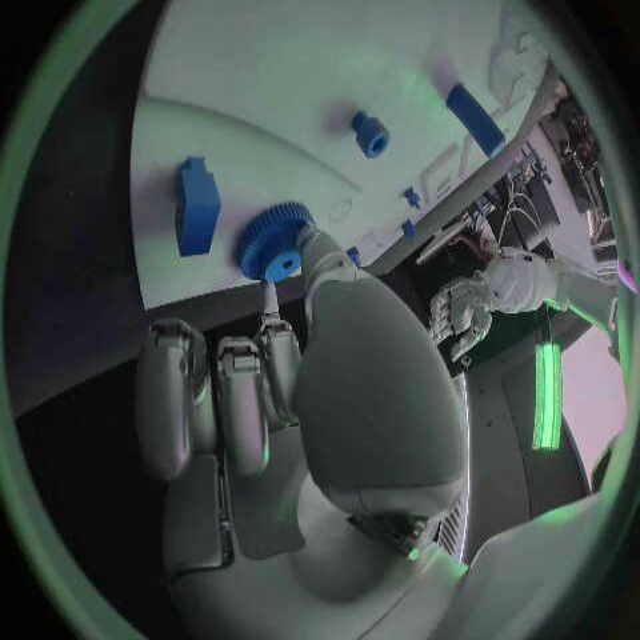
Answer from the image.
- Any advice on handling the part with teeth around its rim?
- Grip it gently and steadily so it doesn't slip or damage the teeth.
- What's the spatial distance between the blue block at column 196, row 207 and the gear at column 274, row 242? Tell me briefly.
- It's about 6.3 cm.
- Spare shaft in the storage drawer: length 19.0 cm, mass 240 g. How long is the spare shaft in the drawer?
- The spare shaft is 19.0 cm long.
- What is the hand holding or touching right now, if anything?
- It has a blue toothed gear between its thumb and a finger.
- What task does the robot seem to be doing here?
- picking up or placing blue parts
